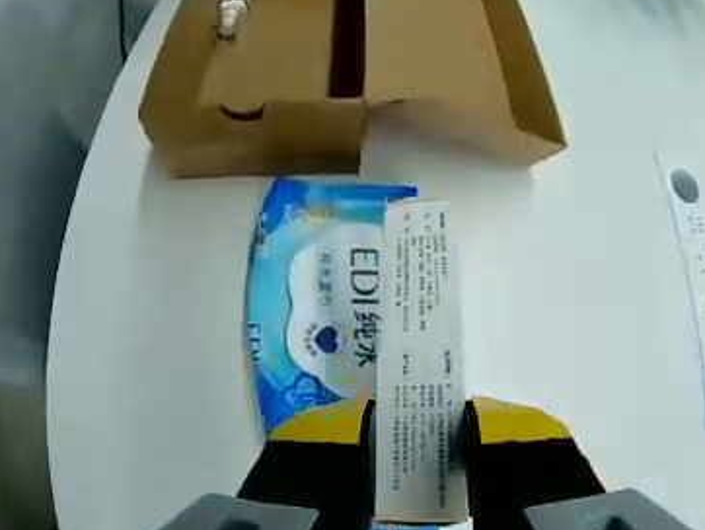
| pixel 135,365 observed depth | 27.5cm |
| pixel 180,371 distance from lens | 27.4cm |
| pixel 593,78 vs the flat white strip at 702,287 nearer camera | the flat white strip at 702,287 |
